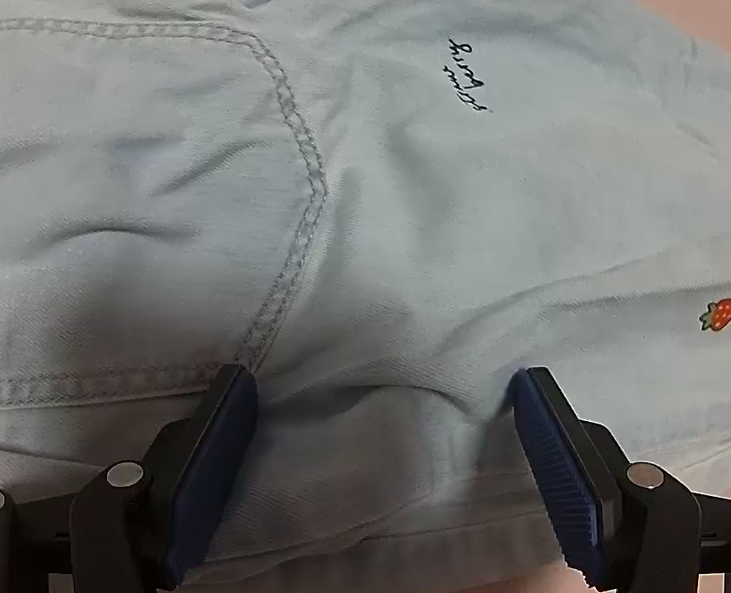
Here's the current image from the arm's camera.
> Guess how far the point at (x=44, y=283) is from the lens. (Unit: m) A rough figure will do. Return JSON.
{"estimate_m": 0.11}
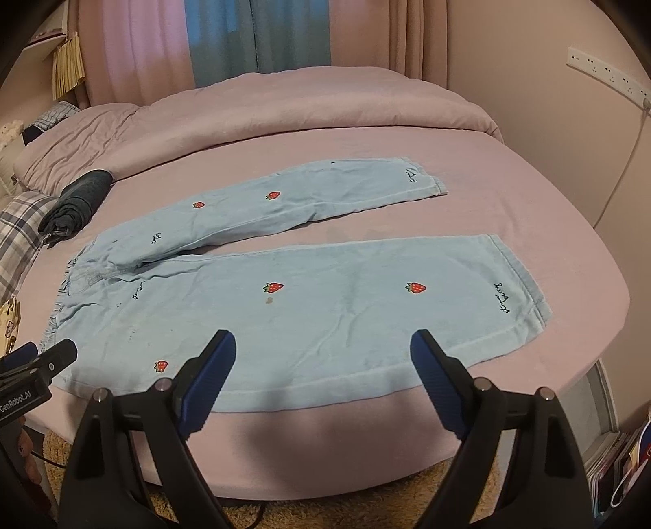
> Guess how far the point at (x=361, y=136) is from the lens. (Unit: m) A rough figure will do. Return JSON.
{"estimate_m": 0.52}
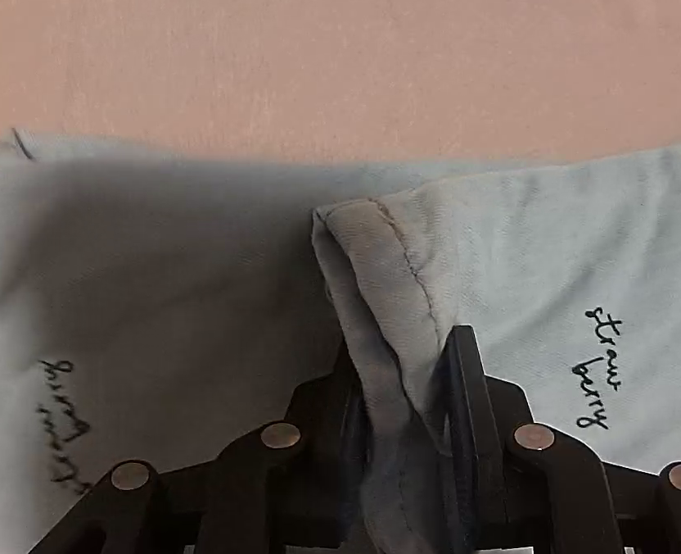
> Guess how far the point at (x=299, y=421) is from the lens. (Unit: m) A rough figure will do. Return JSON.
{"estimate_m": 0.09}
